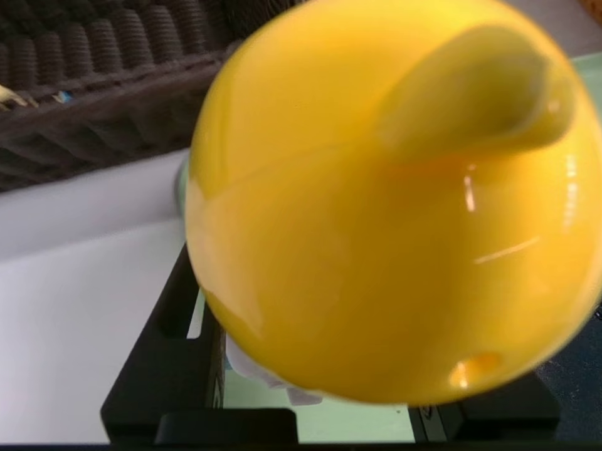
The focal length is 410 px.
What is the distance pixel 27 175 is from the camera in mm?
231

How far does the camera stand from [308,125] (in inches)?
2.85

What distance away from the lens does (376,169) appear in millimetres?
70

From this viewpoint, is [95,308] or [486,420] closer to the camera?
[486,420]

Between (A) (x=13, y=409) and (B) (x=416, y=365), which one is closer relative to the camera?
(B) (x=416, y=365)

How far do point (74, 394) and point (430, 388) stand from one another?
0.21 meters

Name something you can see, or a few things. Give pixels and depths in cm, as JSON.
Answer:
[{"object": "duck toy", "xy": [400, 206], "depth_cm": 7.0}]

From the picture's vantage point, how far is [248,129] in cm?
7.6

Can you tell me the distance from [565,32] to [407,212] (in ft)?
1.13

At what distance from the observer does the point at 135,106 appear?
16.8 cm

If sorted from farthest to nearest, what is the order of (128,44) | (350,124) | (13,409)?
(128,44) > (13,409) > (350,124)

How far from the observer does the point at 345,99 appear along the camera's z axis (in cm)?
7.2

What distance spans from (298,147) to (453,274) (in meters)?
0.04

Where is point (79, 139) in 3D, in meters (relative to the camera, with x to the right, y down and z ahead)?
(-0.116, -0.045, 0.203)

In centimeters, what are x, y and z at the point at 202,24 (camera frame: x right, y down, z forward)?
(-7.4, -15.1, 29.8)

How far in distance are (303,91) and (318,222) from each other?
0.080 feet

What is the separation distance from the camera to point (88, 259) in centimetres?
24.0

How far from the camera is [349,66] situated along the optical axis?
74mm
